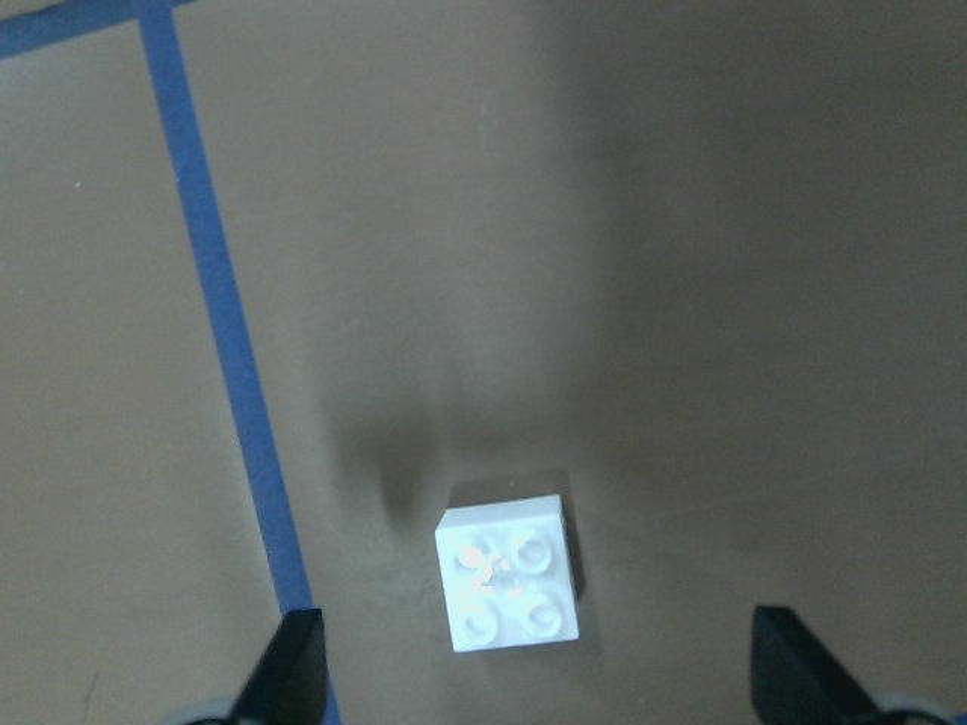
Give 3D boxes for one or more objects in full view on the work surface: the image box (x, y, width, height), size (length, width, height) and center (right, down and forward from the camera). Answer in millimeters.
- white toy brick: [435, 495, 144, 157], [34, 32, 20], [6, 54, 183] mm

